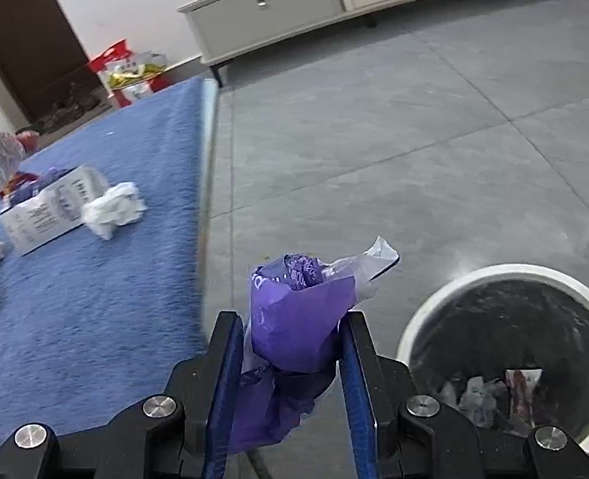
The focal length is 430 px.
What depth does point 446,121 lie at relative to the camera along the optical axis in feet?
3.629

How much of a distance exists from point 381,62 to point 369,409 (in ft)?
5.190

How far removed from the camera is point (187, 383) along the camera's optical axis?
0.291 feet

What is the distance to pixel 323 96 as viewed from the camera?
55.78 inches

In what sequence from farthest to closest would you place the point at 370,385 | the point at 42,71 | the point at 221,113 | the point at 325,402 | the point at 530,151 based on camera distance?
1. the point at 42,71
2. the point at 221,113
3. the point at 530,151
4. the point at 325,402
5. the point at 370,385

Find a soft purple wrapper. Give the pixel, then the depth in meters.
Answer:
(297,318), 0.105 meters

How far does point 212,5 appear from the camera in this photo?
151.2 cm

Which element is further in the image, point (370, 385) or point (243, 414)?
point (243, 414)

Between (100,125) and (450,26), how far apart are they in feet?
4.971

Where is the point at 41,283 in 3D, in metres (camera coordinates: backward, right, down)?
(-0.359, -0.242, 0.045)

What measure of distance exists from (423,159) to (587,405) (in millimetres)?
764

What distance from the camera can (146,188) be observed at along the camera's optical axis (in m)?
0.400

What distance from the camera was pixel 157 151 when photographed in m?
0.450

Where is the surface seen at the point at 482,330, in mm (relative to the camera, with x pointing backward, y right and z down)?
(-489, 233, 115)

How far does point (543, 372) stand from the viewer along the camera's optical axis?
1.626 feet

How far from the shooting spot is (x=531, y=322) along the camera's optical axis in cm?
46.6

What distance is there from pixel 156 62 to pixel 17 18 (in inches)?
54.88

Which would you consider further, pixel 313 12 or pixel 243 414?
pixel 313 12
